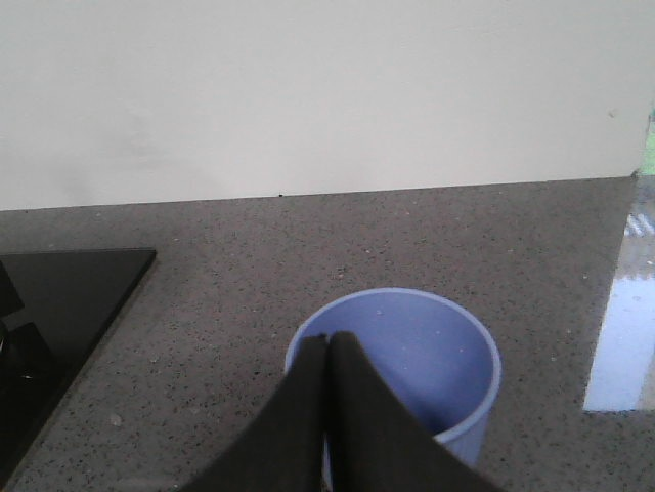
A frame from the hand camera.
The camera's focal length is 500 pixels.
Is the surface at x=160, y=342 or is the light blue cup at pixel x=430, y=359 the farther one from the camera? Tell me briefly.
The farther one is the surface at x=160, y=342.
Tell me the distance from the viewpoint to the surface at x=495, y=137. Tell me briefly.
Looks like 49.4 cm.
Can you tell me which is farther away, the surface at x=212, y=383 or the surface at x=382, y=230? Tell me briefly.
The surface at x=382, y=230, I'd say.
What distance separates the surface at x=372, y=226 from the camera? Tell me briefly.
Its depth is about 47.7 cm.
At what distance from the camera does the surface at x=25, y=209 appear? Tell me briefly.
I'd say 58.8 cm.
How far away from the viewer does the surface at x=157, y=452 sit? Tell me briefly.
Depth: 29.4 cm.
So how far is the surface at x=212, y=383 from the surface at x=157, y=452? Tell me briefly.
The distance is about 5.4 cm.
